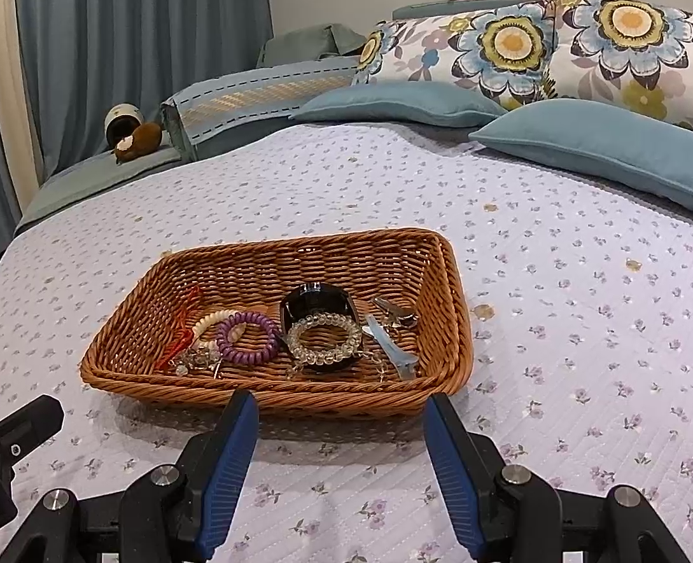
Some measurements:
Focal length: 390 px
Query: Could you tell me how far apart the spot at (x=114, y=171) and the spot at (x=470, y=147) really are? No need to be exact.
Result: 123 cm
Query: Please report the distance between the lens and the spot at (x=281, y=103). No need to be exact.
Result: 118 cm
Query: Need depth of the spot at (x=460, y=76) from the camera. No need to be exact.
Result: 88 cm
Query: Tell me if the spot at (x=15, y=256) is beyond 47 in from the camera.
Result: no
